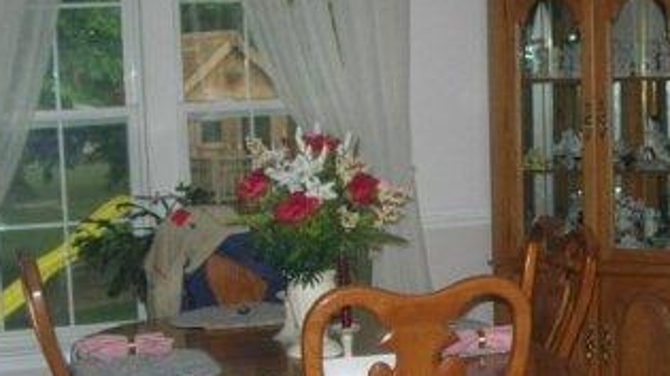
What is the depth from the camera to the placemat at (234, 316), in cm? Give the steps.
Edge pixels: (171, 323), (283, 312)
Physical size parallel to the image plane ≈ 30.3 cm
Apparent size = √((283 − 171)² + (323 − 312)²) = 113 px
Focal length ≈ 1400 px
Distance = focal length × physical size / apparent size = 1400 × 30.3 / 113 = 375.4 cm
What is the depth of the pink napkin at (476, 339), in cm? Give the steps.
Edge pixels: (449, 345), (512, 339)
Physical size parallel to the image plane ≈ 14.9 cm
Apparent size = √((512 − 449)² + (345 − 339)²) = 63 px
Distance = focal length × physical size / apparent size = 1400 × 14.9 / 63 = 331.1 cm
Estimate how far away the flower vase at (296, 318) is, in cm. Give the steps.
Edge pixels: (328, 269), (328, 357)
Physical size parallel to the image plane ≈ 20.5 cm
Apparent size = 357 − 269 = 88 px
Distance = focal length × physical size / apparent size = 1400 × 20.5 / 88 = 326.1 cm
